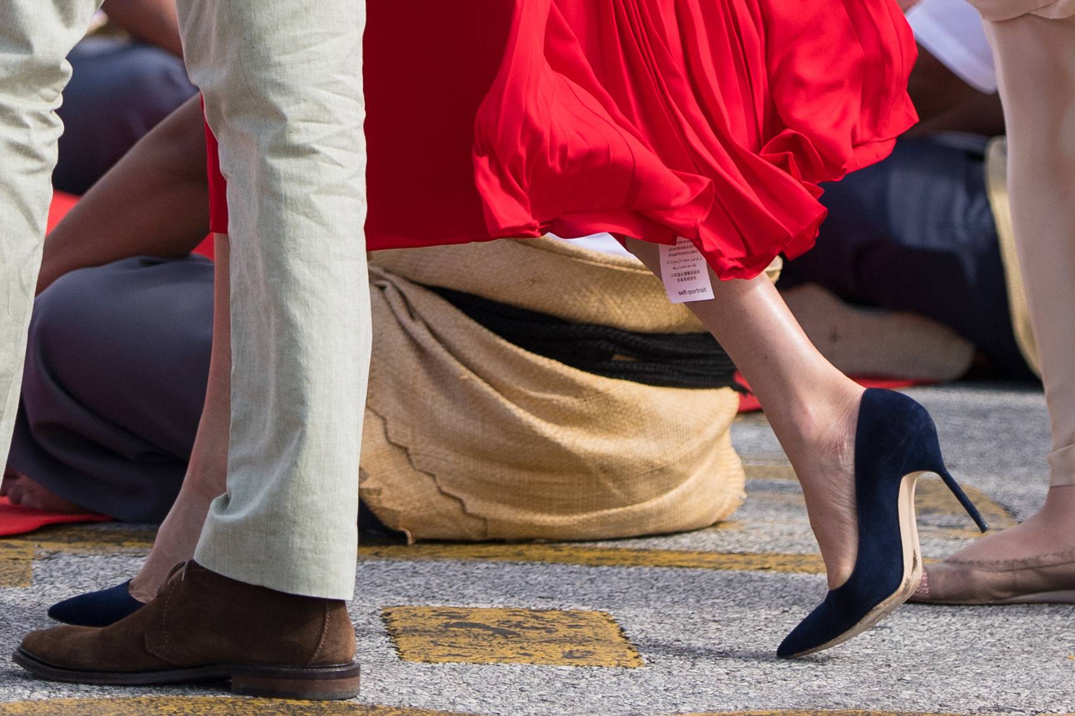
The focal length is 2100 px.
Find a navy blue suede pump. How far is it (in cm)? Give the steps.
Location: (879, 523)
Edge pixels: (843, 641), (916, 402)
Size in pixels = sqrt((916 - 843)**2 + (641 - 402)**2) = 250 px
Physical size ~ 23.0 cm
Distance = focal length * physical size / size in pixels = 2100 * 23.0 / 250 = 193.2 cm
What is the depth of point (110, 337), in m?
2.441
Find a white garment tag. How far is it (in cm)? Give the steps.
Location: (685, 272)
Edge pixels: (675, 240), (695, 300)
Size in pixels = sqrt((695 - 675)**2 + (300 - 240)**2) = 63 px
Physical size ~ 6.0 cm
Distance = focal length * physical size / size in pixels = 2100 * 6.0 / 63 = 200.0 cm
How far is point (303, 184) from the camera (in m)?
1.704
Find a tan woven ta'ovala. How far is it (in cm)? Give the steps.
Location: (531, 407)
Edge pixels: (376, 348), (741, 484)
Size in pixels = sqrt((741 - 376)**2 + (484 - 348)**2) = 390 px
Physical size ~ 44.0 cm
Distance = focal length * physical size / size in pixels = 2100 * 44.0 / 390 = 236.9 cm
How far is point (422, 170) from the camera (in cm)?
205.3
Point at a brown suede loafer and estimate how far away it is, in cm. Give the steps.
Location: (209, 642)
Edge pixels: (15, 652), (354, 642)
Size in pixels = sqrt((354 - 15)**2 + (652 - 642)**2) = 339 px
Physical size ~ 28.6 cm
Distance = focal length * physical size / size in pixels = 2100 * 28.6 / 339 = 177.2 cm
